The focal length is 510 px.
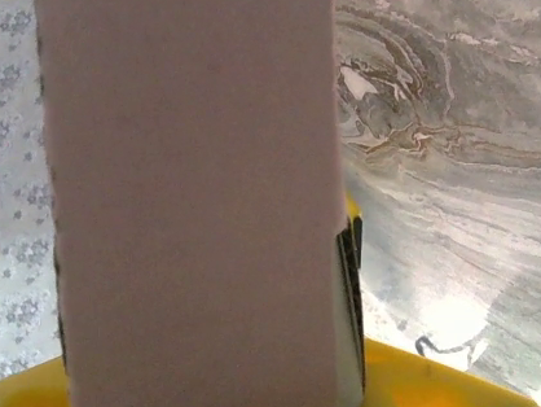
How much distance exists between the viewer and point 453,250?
0.276 metres

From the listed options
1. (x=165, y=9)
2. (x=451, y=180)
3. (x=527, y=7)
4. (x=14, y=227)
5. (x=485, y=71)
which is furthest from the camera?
(x=14, y=227)

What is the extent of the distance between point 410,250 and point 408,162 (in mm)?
99

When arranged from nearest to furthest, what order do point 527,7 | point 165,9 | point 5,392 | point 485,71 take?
point 165,9
point 5,392
point 527,7
point 485,71

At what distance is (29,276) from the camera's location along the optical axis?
723 millimetres

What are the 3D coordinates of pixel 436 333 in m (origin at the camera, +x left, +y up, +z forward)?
(-0.130, -0.102, 0.418)

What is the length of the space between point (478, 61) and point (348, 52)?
0.222 ft

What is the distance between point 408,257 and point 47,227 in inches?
22.53

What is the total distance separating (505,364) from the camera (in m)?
0.337

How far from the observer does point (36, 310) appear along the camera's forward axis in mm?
726

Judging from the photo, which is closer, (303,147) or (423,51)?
(303,147)

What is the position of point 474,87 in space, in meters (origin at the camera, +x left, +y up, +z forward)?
(-0.066, 0.038, 0.168)

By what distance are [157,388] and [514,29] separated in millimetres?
131

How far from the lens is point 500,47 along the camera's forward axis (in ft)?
0.481

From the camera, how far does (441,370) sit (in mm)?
78

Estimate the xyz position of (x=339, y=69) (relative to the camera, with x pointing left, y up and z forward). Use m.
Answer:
(-0.031, 0.062, 0.231)

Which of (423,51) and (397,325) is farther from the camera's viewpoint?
(397,325)

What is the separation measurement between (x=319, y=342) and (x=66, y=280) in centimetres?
2.8

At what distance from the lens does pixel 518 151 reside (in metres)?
0.174

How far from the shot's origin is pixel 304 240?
2.15 inches

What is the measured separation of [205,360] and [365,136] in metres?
0.220

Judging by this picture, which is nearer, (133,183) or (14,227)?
(133,183)

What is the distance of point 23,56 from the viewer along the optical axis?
720 millimetres
